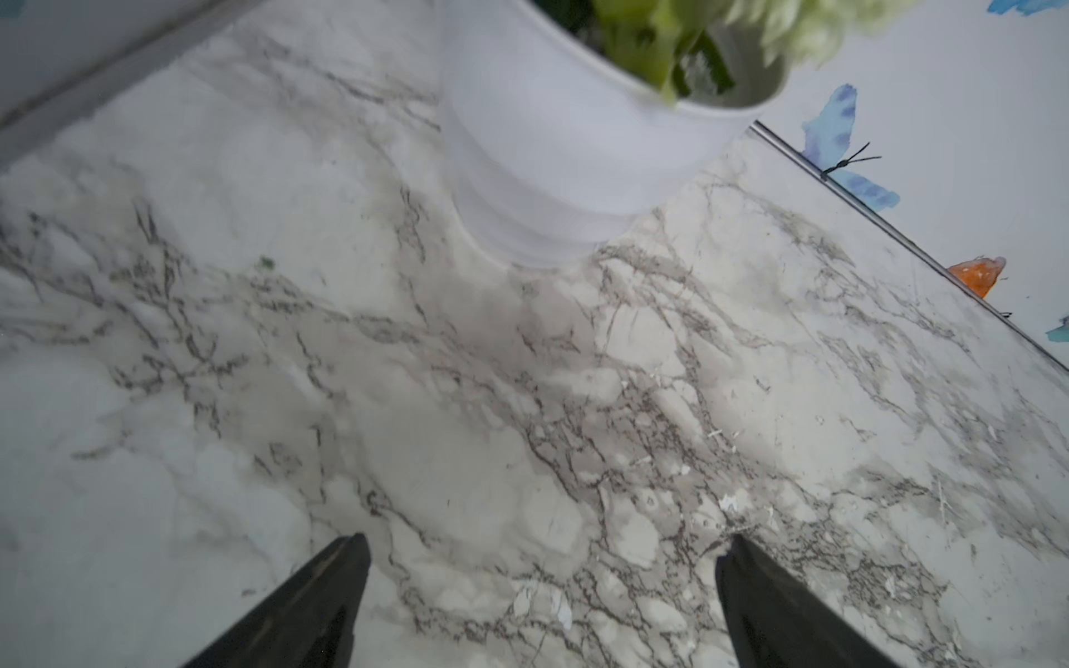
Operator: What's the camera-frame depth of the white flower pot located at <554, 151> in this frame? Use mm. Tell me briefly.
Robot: About 116 millimeters.
